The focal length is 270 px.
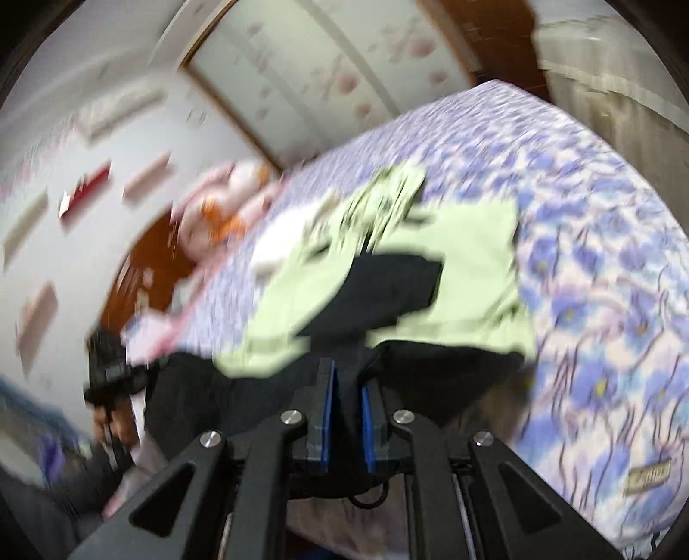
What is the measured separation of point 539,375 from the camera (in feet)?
0.651

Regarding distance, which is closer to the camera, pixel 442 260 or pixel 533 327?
pixel 533 327

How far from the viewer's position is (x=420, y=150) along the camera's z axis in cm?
72.1

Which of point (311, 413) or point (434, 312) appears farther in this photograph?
point (434, 312)

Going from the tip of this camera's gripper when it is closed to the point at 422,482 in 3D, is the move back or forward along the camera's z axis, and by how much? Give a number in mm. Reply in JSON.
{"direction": "back", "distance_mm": 77}

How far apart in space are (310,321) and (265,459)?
396 mm

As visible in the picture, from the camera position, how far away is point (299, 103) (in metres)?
1.875

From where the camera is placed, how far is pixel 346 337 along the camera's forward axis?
38.3 cm

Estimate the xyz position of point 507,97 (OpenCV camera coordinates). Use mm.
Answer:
(599, -736, 622)

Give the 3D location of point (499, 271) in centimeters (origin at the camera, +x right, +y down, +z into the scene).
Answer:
(19.2, -3.1, 28.9)

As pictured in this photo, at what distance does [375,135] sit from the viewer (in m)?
1.244

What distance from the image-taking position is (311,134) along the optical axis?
2.125 m

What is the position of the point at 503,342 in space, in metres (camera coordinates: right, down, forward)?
(0.162, 0.047, 0.235)

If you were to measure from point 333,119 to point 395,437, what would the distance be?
247.1 centimetres

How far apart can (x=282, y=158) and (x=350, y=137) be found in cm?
80.0

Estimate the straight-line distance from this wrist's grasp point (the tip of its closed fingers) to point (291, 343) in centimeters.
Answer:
34.7

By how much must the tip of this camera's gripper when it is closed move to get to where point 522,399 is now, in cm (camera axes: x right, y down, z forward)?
(16.9, 6.2, 6.9)

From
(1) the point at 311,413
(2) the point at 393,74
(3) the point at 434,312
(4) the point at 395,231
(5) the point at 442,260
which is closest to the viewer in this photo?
(1) the point at 311,413

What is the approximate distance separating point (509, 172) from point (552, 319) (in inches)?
12.82

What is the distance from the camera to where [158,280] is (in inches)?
54.70

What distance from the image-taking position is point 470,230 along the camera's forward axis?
35.9 centimetres

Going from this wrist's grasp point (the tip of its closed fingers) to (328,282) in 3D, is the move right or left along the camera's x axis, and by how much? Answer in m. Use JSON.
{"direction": "left", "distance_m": 0.034}

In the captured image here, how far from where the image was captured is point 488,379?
0.507ft

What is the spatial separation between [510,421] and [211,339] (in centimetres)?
77.7

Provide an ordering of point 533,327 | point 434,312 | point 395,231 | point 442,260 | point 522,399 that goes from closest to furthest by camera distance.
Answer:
point 522,399, point 533,327, point 434,312, point 442,260, point 395,231

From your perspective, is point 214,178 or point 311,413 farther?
point 214,178

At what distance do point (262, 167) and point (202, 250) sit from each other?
670 mm
